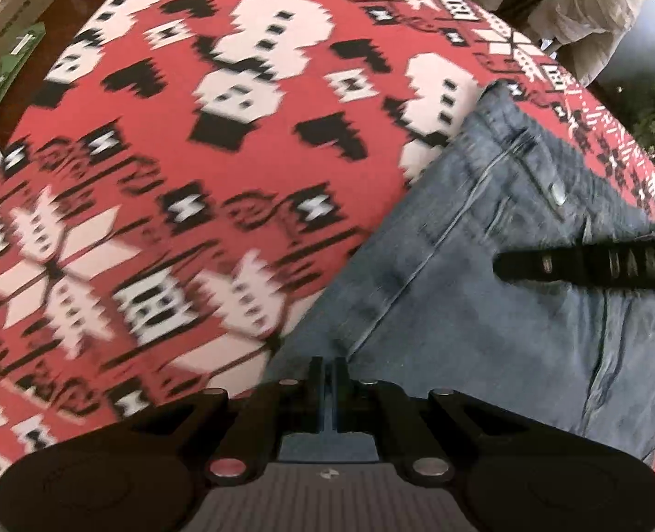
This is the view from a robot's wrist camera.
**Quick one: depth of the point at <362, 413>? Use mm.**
93mm

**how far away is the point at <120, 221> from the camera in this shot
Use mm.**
157mm

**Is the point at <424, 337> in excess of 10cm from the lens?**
Yes

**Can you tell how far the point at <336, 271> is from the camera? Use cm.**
18.4cm

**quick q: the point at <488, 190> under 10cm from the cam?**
No

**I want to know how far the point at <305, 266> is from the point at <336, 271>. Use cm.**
1.7cm

